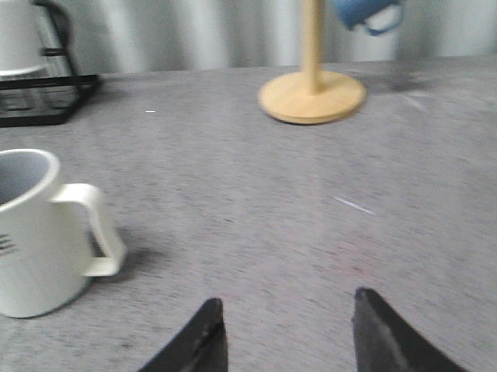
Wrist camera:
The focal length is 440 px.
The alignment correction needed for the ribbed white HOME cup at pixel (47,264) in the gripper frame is 16.2 cm to the left and 7.0 cm down.
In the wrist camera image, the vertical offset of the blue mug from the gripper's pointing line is 9.1 cm up.
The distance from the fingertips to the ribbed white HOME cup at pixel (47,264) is 24.3 cm.
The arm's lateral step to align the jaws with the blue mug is 6.4 cm to the right.
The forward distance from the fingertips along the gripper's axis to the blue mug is 38.6 cm.
